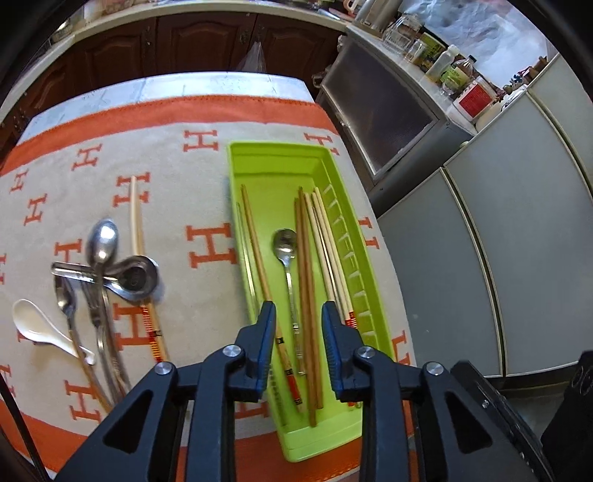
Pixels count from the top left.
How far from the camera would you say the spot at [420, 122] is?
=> Roughly 47.0cm.
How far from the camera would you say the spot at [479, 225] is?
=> Roughly 39.5cm.
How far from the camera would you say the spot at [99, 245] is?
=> Roughly 16.9cm.
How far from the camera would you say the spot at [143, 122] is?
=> Roughly 23.7cm.
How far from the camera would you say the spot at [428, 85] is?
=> Roughly 45.4cm.
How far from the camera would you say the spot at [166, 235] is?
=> Roughly 20.2cm.
